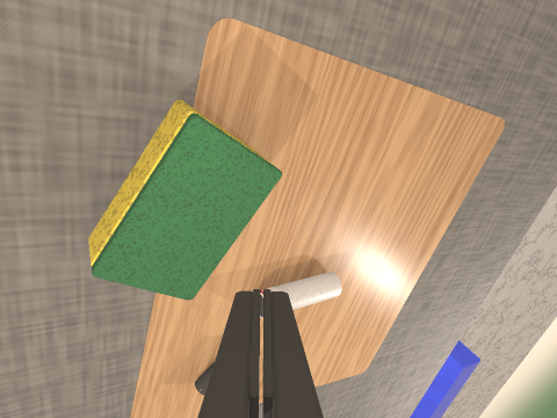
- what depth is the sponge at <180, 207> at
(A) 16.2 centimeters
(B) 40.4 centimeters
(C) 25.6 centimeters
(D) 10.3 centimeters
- (A) 16.2 centimeters
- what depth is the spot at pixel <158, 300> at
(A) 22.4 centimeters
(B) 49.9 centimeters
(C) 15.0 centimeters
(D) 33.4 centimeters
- (A) 22.4 centimeters
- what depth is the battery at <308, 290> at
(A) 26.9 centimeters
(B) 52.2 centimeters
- (A) 26.9 centimeters
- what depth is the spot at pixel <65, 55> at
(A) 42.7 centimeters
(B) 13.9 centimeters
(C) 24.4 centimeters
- (B) 13.9 centimeters
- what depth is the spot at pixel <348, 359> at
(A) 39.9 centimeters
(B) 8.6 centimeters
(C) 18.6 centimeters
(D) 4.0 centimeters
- (A) 39.9 centimeters
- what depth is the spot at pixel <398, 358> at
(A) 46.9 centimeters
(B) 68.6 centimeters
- (A) 46.9 centimeters
